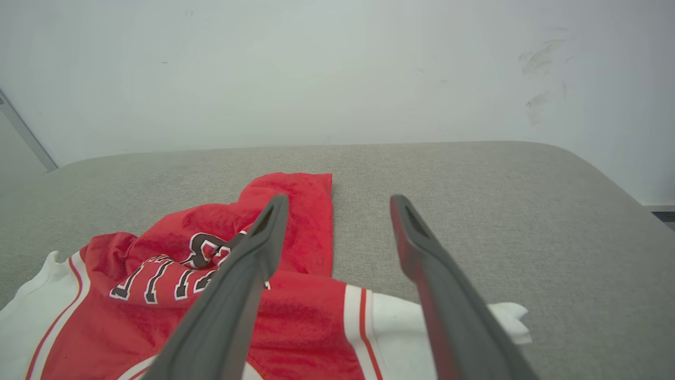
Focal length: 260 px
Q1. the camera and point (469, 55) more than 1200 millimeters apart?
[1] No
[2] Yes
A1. 1

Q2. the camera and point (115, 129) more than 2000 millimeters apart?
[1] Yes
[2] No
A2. 2

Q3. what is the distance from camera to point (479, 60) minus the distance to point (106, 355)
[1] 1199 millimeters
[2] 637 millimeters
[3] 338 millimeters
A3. 3

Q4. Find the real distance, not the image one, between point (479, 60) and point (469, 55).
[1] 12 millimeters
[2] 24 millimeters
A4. 2

